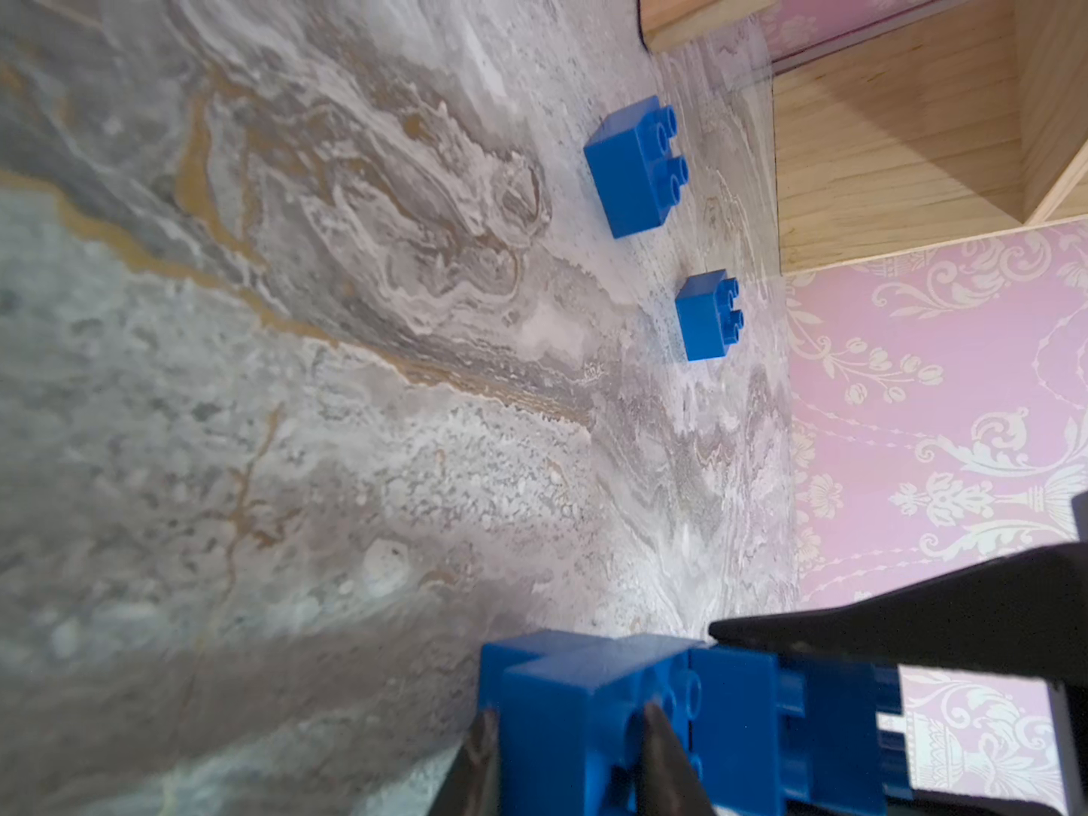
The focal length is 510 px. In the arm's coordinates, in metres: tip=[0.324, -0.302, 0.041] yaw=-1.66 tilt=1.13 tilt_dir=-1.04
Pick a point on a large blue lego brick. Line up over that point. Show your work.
Large blue lego brick: at (572, 698)
Spot straight below the gripper: (453, 698)
Error right in the image ≈ -0.009 m (measured in the arm's xy plane; from this camera angle, the point appears right of the landing spot)
Error up in the image ≈ 0.009 m
Image right, in the arm's axes = (cos(yaw), sin(yaw)) = (cos(-1.66), sin(-1.66)) = (-0.089, -0.996)
Image up, in the arm's axes = (-sin(yaw), cos(yaw)) = (0.996, -0.089)
Move = error right · image right + error up · image up = -0.009 · (-0.089, -0.996) + 0.009 · (0.996, -0.089) = (0.010, 0.008) m
Target = tip + move = (0.324, -0.302) + (0.010, 0.008) = (0.334, -0.294) m
Distance to move = √(0.010² + 0.008²) = 0.013 m
Lined up already (within 0.02 m)? 0.013 < 0.02, so yes
